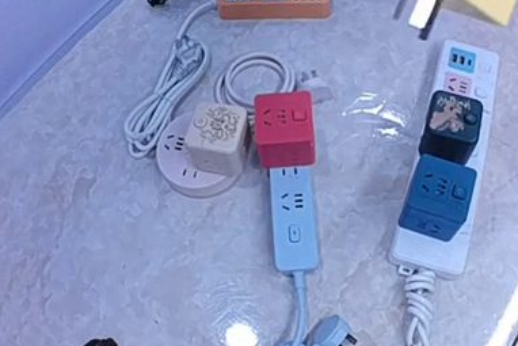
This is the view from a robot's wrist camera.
To grasp the blue cube plug at x=435, y=213, the gripper must open about 6 cm.
The depth of the white power strip at x=468, y=68 is 58 cm.
In this image, the depth of the blue cube plug at x=435, y=213 is roughly 43 cm.
